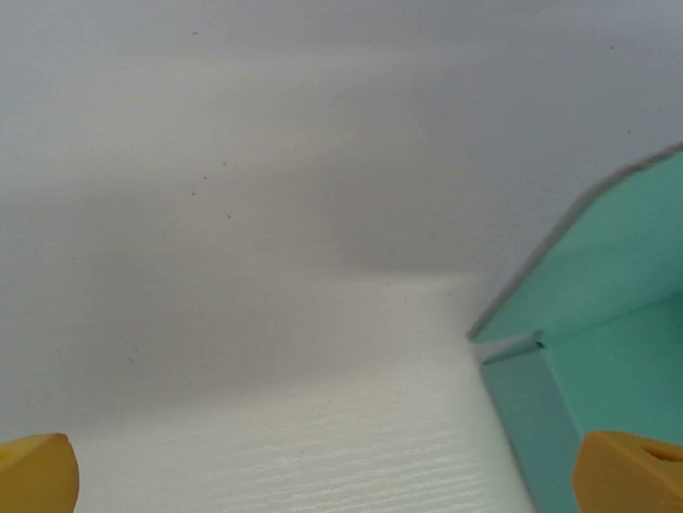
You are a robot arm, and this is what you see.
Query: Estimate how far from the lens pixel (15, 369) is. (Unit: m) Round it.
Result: roughly 0.17 meters
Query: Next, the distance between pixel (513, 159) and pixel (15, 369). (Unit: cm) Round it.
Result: roughly 23 centimeters
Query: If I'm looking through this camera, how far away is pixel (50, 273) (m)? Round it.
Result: roughly 0.18 meters
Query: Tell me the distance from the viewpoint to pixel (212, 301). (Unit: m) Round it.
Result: roughly 0.19 meters
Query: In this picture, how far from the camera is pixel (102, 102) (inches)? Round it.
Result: roughly 8 inches
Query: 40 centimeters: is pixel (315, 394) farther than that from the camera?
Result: no
